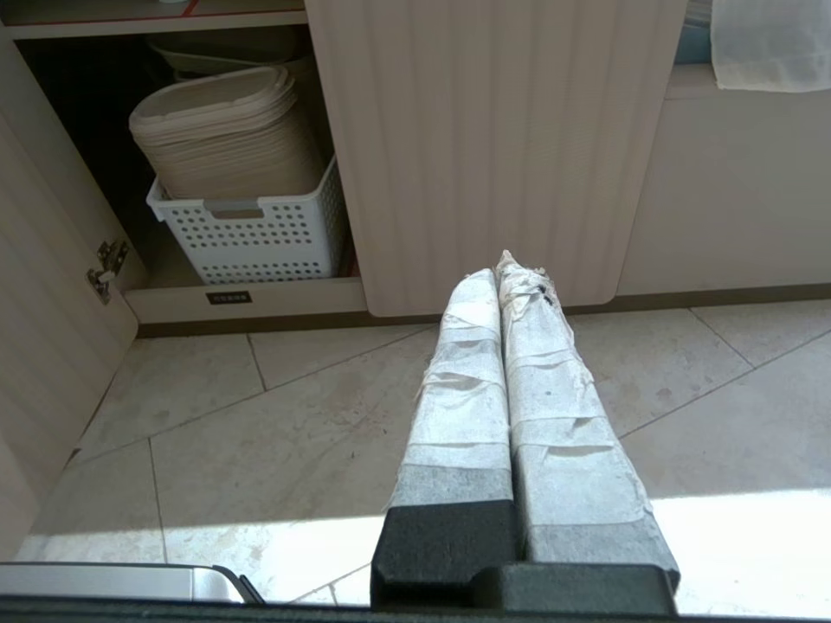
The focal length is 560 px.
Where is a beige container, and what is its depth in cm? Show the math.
Pixel: (221, 131)
Endpoints: (146, 156), (308, 125)
Apparent span = sqrt((308 - 146)^2 + (156 - 125)^2) = 165 px
Actual span: about 22.9 cm
Depth = focal length * actual span / apparent span = 560 * 22.9 / 165 = 77.7 cm
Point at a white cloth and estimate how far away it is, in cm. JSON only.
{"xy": [794, 46], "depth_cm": 66.6}
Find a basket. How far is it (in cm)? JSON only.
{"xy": [267, 239], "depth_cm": 84.9}
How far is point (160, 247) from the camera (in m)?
1.00
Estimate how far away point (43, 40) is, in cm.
88.3
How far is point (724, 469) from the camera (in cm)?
77.2
